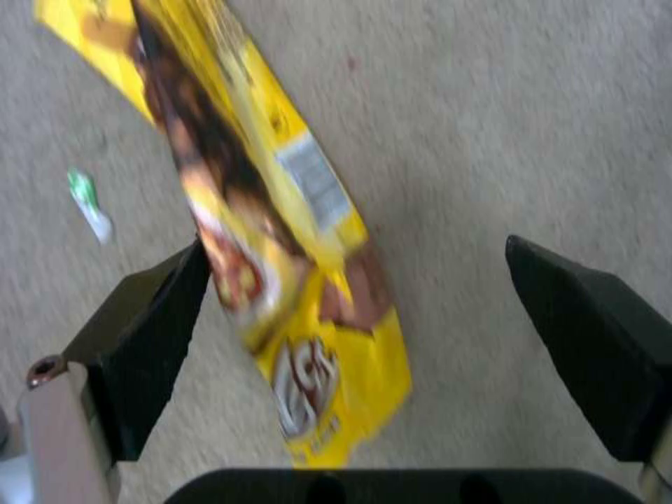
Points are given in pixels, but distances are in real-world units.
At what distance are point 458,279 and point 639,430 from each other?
0.098 metres

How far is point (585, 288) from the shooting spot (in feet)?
0.280

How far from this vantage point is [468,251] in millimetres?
167

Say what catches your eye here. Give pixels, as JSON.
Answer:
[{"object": "yellow wrapper", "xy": [280, 231]}]

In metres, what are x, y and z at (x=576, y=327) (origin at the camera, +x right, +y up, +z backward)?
(0.062, -0.014, -0.087)

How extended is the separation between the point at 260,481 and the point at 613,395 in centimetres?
7.9

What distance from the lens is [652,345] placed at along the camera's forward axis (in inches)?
2.78

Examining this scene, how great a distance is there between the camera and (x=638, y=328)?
0.243ft

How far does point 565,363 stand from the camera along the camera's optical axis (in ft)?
0.303

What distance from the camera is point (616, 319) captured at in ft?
0.251

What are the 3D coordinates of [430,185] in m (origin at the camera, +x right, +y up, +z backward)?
(0.047, 0.025, -0.168)

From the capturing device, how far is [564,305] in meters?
0.092

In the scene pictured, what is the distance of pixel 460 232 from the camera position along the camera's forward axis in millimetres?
168
